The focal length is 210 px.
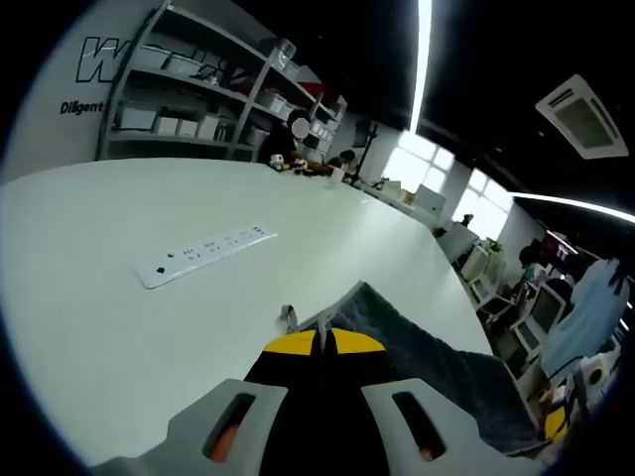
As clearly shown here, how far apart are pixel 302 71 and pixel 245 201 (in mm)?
4053

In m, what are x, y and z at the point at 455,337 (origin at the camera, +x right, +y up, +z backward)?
(0.269, -0.199, -0.322)

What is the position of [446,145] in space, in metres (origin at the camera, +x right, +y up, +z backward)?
(3.577, 2.630, -4.778)

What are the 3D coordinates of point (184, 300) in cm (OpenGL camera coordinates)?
(-15.0, -6.9, -18.8)

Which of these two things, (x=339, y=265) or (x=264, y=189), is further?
(x=264, y=189)

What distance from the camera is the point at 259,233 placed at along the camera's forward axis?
401 millimetres

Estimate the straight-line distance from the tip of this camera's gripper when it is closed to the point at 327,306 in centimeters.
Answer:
17.1

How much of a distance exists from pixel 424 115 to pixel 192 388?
5.679 m

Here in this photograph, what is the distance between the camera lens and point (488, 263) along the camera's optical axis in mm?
1859

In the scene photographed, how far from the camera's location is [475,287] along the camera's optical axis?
1.867 m

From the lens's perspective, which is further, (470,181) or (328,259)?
(470,181)

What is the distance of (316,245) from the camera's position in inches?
18.05

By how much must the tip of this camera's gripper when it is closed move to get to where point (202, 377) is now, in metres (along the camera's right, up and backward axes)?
(-0.097, -0.067, -0.003)

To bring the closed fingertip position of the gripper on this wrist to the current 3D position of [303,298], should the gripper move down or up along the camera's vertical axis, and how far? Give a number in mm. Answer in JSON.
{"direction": "down", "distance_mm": 34}

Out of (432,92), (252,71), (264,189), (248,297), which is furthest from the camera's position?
(432,92)

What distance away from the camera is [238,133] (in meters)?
2.061

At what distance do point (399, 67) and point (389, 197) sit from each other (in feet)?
7.636

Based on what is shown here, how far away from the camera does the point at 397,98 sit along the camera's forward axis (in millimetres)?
3776

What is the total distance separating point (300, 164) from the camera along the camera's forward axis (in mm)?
1317

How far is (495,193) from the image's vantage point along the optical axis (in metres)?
4.447

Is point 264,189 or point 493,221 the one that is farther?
point 493,221

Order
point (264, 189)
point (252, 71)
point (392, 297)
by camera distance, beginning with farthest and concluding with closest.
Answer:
point (252, 71)
point (264, 189)
point (392, 297)

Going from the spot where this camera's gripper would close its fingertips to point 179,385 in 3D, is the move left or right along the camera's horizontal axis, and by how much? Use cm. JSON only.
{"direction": "left", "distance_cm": 11.2}

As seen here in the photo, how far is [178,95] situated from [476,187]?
6803mm

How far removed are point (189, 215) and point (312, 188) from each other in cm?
74.8

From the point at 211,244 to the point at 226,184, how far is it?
1.181ft

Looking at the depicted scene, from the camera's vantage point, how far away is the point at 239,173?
2.585ft
